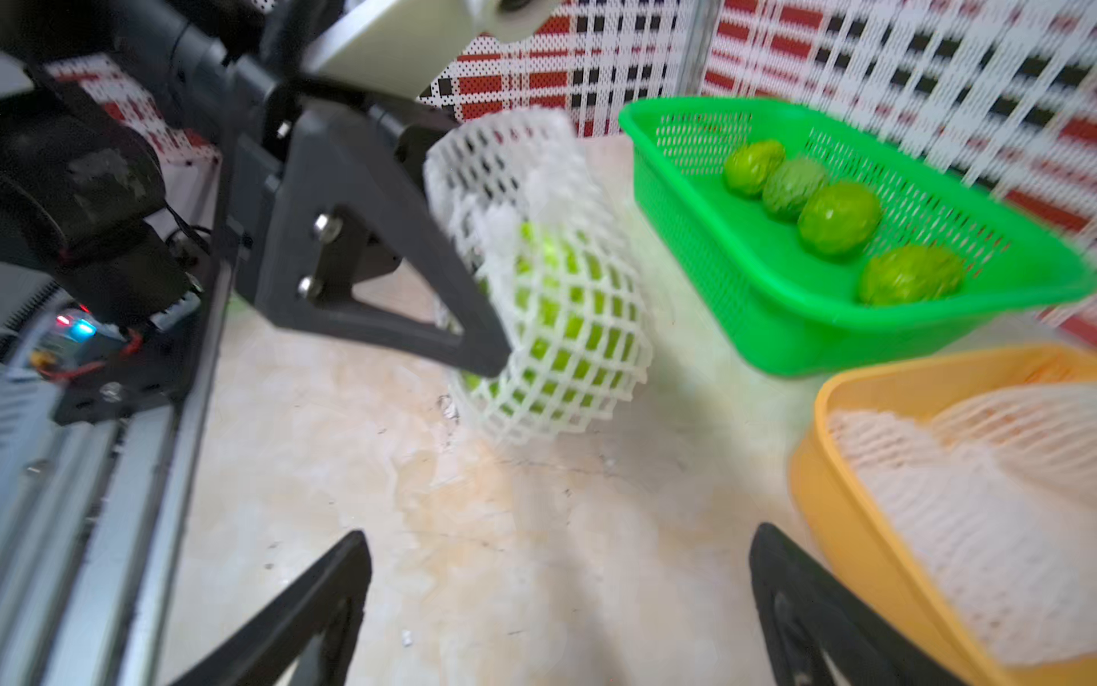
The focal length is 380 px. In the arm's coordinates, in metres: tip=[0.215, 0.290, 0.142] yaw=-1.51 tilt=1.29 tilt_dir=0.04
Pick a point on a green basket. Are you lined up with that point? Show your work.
Green basket: pixel (779, 296)
Going straight down, the gripper lands at: (533, 666)
Error right in the picture ≈ 0.141 m
Error up in the picture ≈ 0.157 m
Picture right, in the arm's axes = (cos(yaw), sin(yaw)) = (cos(-1.51), sin(-1.51)) = (0.061, -0.998)
Picture up, in the arm's axes = (-sin(yaw), cos(yaw)) = (0.998, 0.061)
Move = error right × picture right + error up × picture up = 0.141 × (0.061, -0.998) + 0.157 × (0.998, 0.061) = (0.165, -0.131) m
Target = tip + move = (0.215, 0.290) + (0.165, -0.131) = (0.380, 0.159) m
Length of the move = √(0.165² + (-0.131)²) = 0.211 m
Lined up (within 0.02 m)? 0.211 ≥ 0.02, so no
